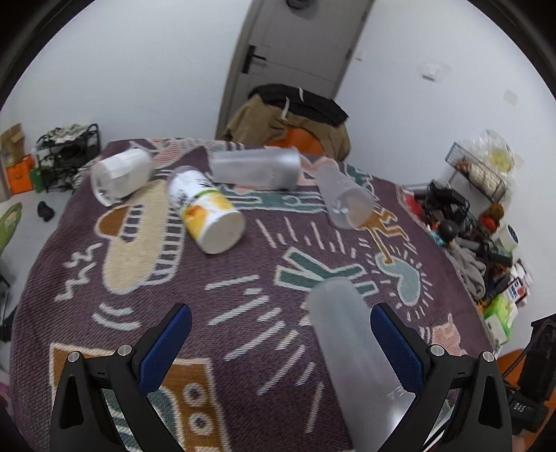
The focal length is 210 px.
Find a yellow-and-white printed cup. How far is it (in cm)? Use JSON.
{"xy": [208, 212], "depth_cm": 22.2}
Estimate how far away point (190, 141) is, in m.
0.378
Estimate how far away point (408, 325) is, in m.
0.259
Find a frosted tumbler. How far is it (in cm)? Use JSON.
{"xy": [255, 169], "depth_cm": 35.6}
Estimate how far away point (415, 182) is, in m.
0.906
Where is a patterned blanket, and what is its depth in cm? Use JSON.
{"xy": [243, 278], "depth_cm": 24.6}
